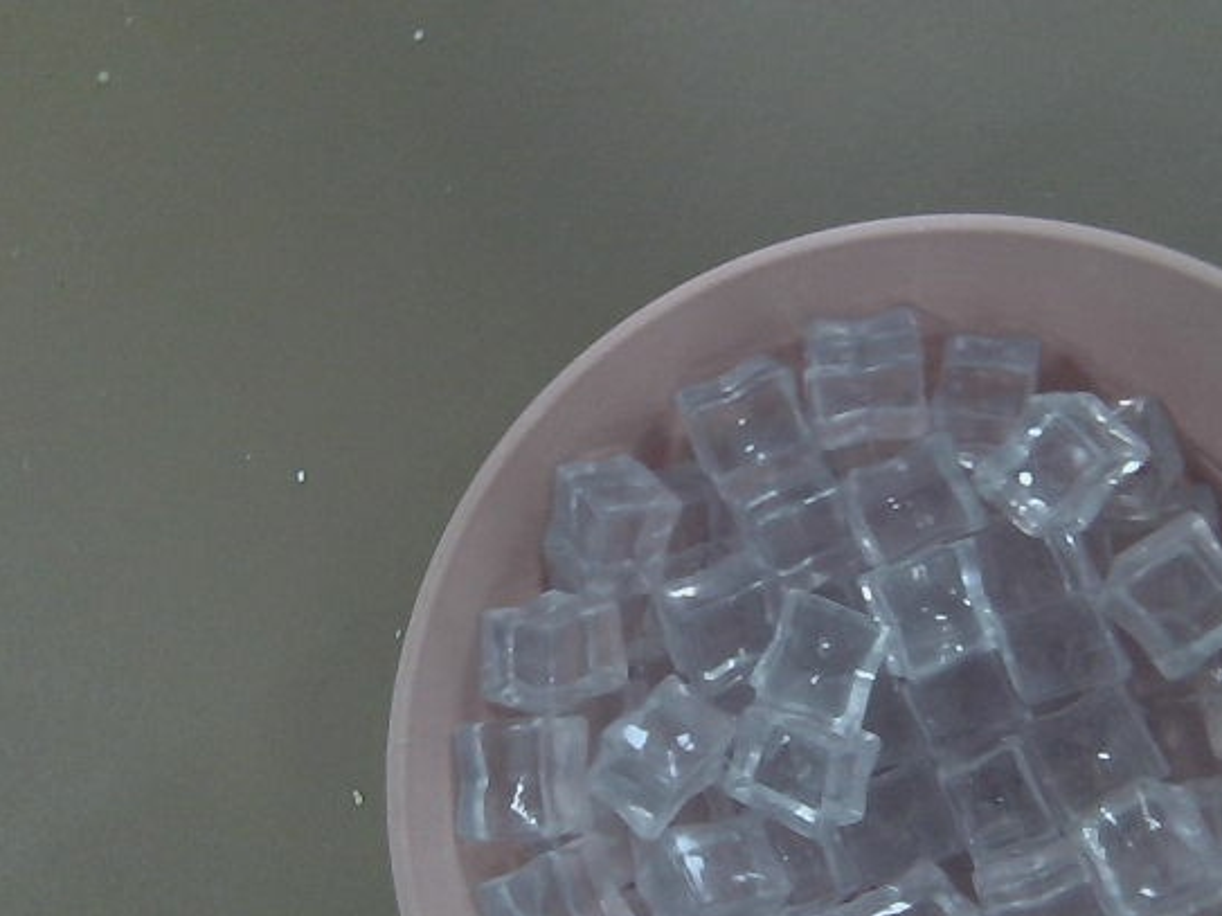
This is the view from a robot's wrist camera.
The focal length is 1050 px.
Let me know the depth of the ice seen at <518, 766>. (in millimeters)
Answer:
208mm.
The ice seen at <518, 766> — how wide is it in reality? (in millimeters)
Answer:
25mm.
